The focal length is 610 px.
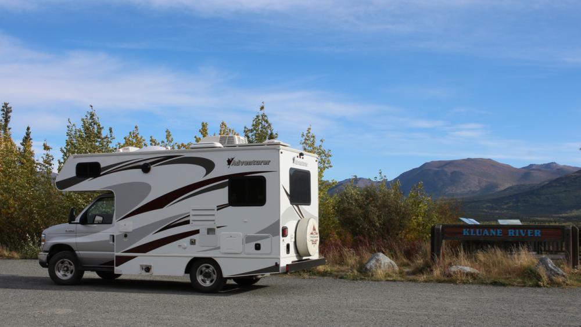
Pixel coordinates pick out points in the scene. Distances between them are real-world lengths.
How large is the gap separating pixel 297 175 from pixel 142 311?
14.2ft

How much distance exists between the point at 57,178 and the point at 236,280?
4688mm

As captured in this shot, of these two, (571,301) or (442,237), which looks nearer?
(571,301)

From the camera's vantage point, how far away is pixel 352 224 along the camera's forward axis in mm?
19672

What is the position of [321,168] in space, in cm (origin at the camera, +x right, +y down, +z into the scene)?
(116, 20, 2344)

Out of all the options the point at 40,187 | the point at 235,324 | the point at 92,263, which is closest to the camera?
the point at 235,324

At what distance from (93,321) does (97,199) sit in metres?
5.02

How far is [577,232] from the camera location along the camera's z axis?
14820 mm

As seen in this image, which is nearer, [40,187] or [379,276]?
[379,276]

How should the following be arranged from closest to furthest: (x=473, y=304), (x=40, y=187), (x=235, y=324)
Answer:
(x=235, y=324)
(x=473, y=304)
(x=40, y=187)

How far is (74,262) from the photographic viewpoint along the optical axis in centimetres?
1369

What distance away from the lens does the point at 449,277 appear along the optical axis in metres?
14.0

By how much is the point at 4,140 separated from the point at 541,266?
130 ft

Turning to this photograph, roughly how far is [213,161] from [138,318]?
4.06 metres

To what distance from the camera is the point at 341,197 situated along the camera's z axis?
20.0 m

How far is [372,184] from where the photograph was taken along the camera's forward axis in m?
20.2

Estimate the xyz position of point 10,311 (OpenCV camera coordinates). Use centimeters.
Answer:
(-466, 246, 1021)

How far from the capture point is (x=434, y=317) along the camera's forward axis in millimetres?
9469

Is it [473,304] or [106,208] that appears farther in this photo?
[106,208]

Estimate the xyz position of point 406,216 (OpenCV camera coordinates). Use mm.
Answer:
(3690, 1675, 19453)

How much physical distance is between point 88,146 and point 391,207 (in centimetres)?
1242

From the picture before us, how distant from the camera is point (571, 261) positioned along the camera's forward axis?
1476cm

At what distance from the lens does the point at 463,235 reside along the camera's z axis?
1560 cm
